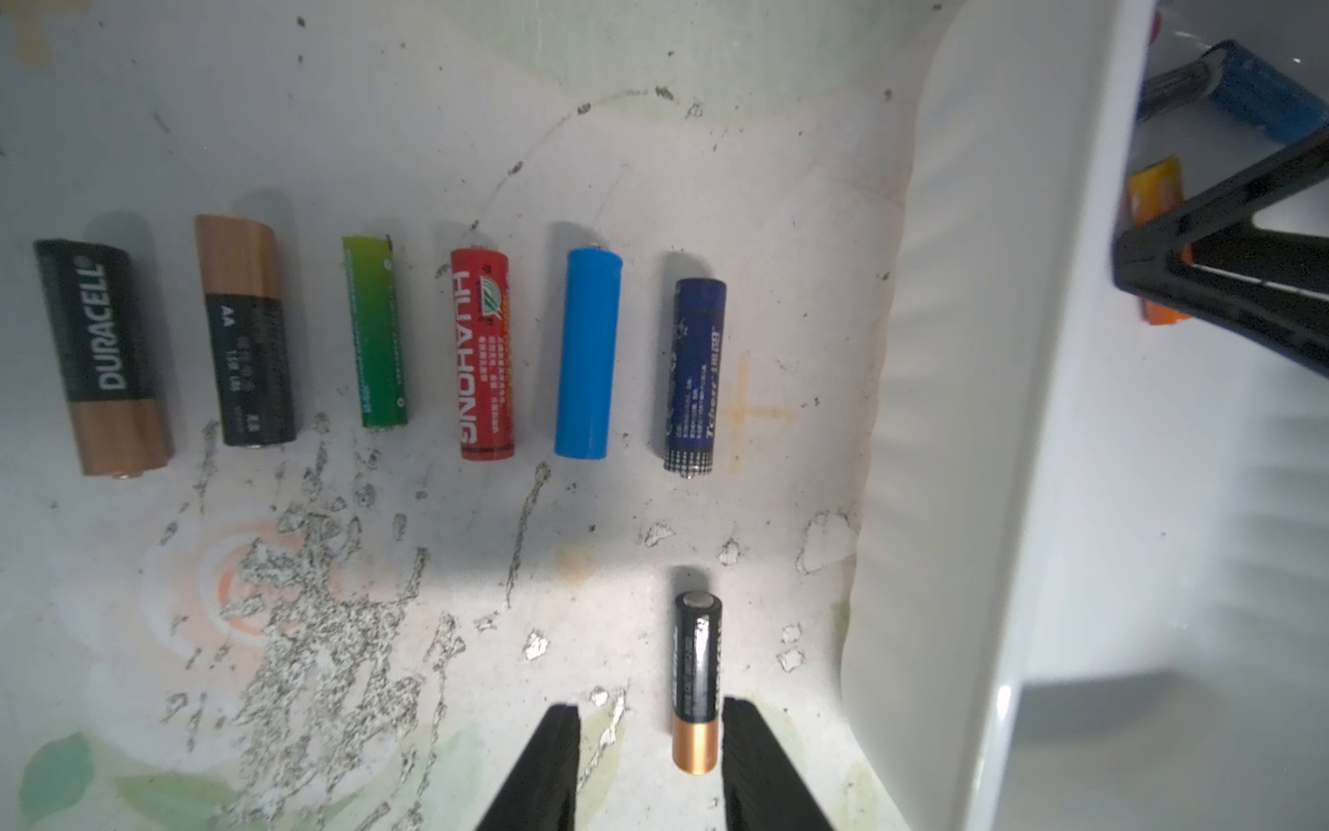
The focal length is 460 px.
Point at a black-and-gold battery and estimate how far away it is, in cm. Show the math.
Pixel: (694, 604)
Opposite edges: (694, 774), (698, 591)
Size in pixels = sqrt((698 - 694)^2 + (774 - 591)^2) = 183 px
True size: about 5.1 cm
Depth = focal length * true size / size in pixels = 460 * 5.1 / 183 = 12.8 cm
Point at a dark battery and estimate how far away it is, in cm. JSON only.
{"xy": [698, 292], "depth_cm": 11.7}
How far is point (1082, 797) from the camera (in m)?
0.158
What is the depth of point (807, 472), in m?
0.140
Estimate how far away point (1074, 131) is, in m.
0.072
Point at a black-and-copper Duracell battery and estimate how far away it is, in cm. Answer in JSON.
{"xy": [237, 244], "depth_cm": 10.3}
